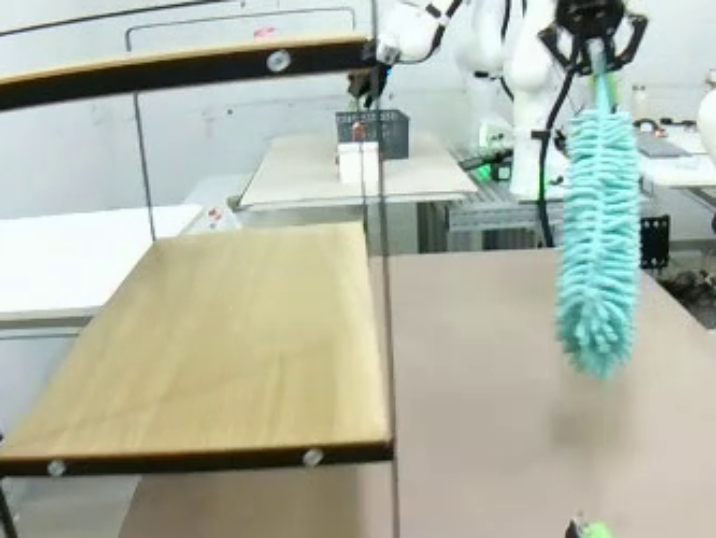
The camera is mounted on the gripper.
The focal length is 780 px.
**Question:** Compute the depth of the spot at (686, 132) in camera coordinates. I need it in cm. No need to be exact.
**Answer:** about 259 cm

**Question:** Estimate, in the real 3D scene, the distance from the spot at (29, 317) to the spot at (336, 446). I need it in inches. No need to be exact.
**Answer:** about 32 in

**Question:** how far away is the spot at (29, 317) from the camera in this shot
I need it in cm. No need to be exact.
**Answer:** about 104 cm

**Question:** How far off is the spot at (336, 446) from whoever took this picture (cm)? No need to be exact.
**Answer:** about 35 cm

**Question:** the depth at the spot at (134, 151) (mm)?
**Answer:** about 3626 mm

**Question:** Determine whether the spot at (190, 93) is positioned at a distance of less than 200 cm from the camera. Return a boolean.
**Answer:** false

